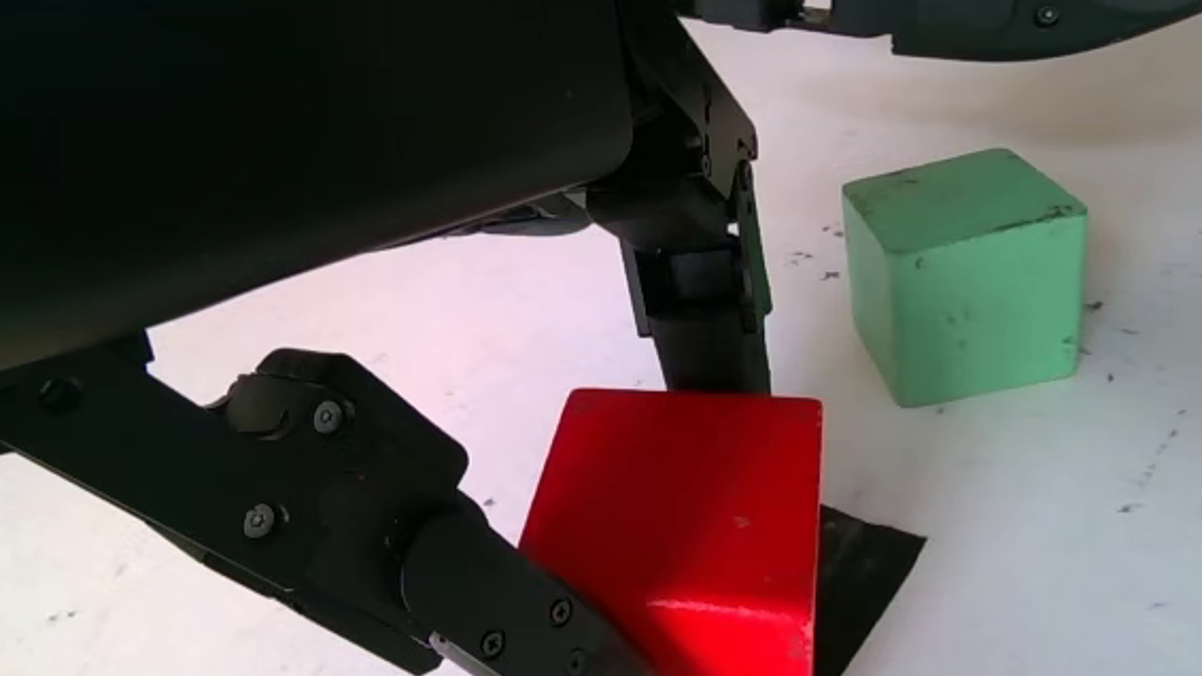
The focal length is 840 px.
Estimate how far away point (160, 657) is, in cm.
22.5
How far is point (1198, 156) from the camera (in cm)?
29.5
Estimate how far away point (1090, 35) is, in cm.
20.1
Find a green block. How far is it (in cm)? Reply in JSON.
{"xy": [969, 247], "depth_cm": 20.2}
